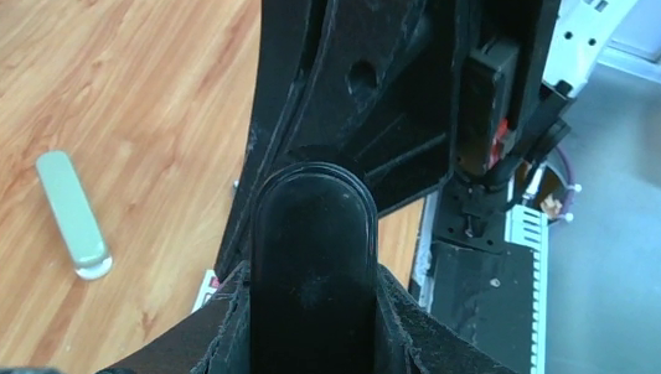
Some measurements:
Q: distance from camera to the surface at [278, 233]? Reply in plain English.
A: The surface at [278, 233] has a depth from the camera of 0.111 m.
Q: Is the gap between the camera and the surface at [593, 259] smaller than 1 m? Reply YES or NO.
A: YES
